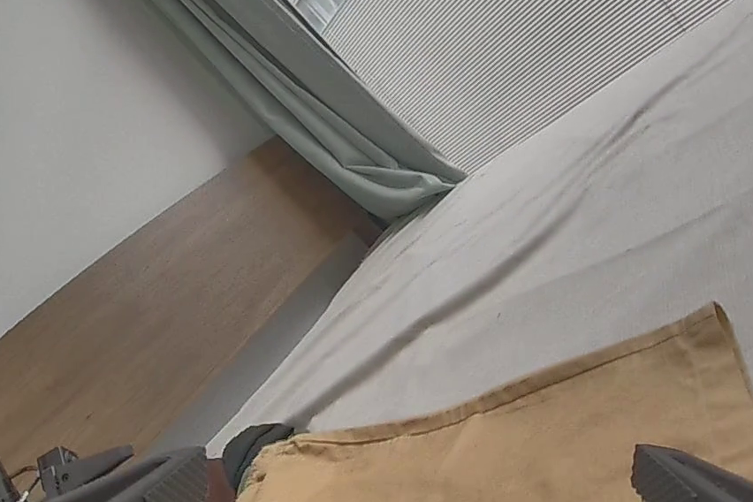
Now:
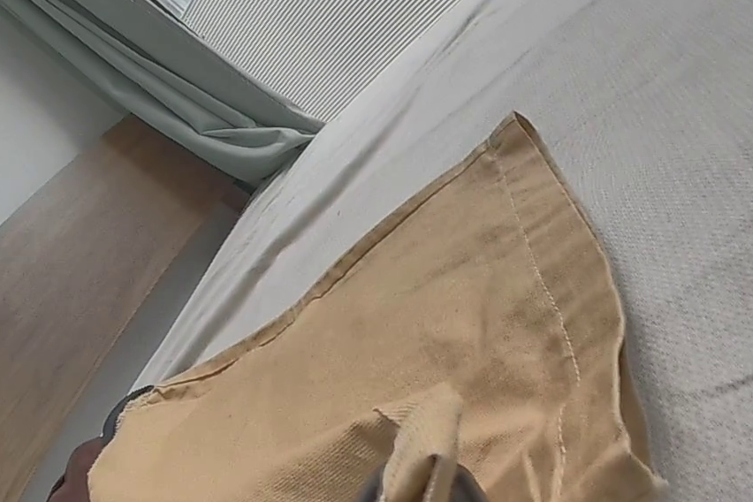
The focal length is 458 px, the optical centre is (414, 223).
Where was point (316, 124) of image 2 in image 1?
[457, 174]
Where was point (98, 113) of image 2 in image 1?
[247, 131]
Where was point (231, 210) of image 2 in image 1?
[361, 242]
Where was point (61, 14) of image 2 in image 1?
[224, 34]
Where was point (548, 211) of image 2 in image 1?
[745, 447]
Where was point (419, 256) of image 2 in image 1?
[608, 437]
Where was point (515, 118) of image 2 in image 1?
[714, 310]
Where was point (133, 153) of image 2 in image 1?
[275, 173]
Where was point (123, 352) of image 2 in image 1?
[241, 364]
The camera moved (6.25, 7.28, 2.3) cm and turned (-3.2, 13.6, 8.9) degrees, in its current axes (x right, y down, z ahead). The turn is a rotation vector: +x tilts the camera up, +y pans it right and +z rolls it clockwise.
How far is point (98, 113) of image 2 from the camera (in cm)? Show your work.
In image 1: (247, 131)
Lens distortion: too large to triangulate
Depth ≈ 118.1 cm
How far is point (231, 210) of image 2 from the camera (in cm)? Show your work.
In image 1: (361, 242)
Lens distortion: too large to triangulate
Depth ≈ 134.0 cm
